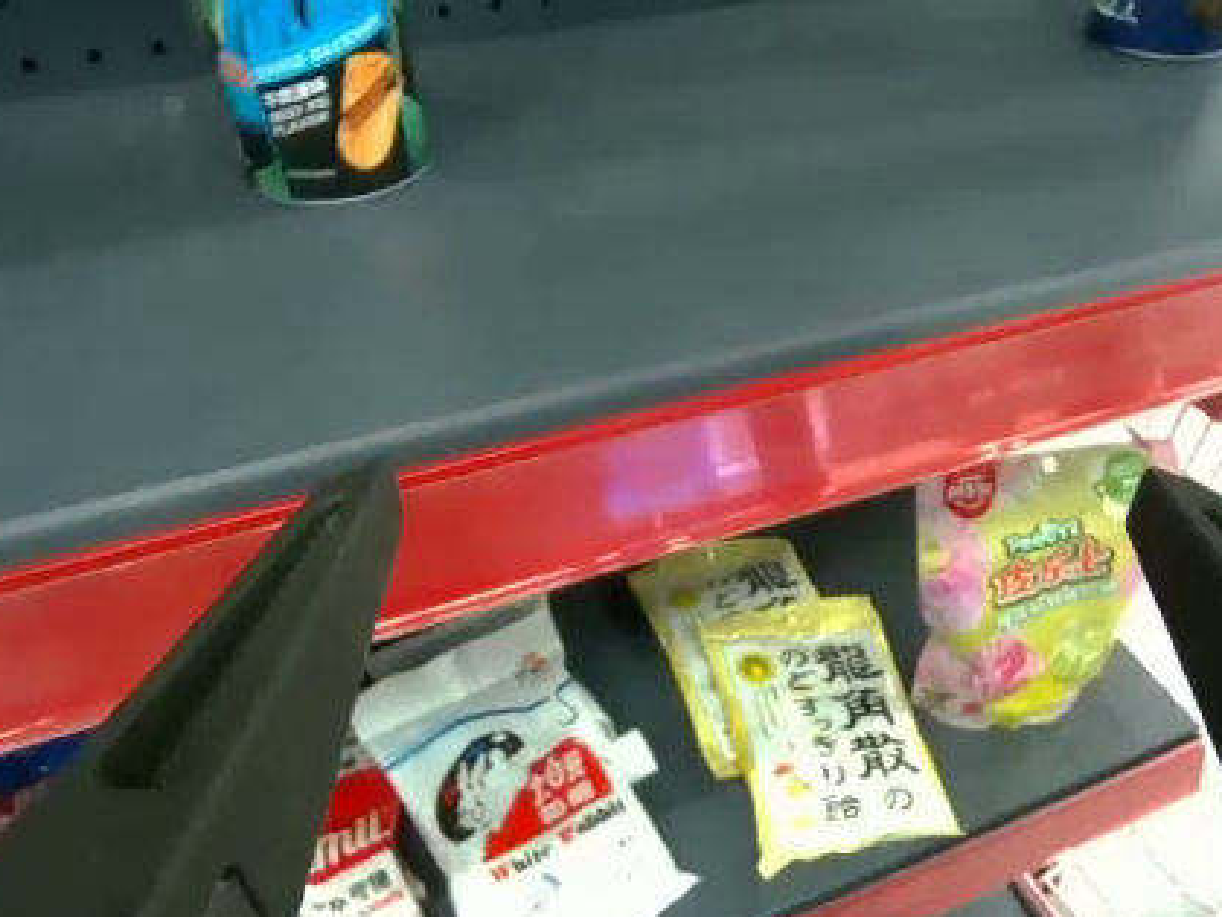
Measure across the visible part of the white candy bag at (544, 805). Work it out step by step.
True span ≈ 14.2 cm
Endpoints: (434, 856), (648, 757)
Span in the image = √((648 - 434)² + (856 - 757)²) = 236 px
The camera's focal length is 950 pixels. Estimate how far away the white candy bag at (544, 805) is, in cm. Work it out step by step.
Distance = focal length × true span / span in the image = 950 × 14.2 / 236 = 57.2 cm
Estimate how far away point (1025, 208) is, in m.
0.323
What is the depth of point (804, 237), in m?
0.309
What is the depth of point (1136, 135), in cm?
37.1
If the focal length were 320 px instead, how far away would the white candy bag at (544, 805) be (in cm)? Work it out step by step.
Distance = focal length × true span / span in the image = 320 × 14.2 / 236 = 19.3 cm
